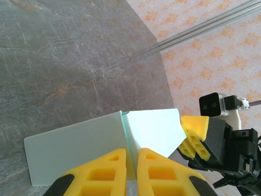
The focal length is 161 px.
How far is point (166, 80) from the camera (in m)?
0.670
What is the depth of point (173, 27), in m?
0.686
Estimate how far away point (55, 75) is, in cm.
18.6
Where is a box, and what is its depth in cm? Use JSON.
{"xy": [82, 143], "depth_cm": 11.0}
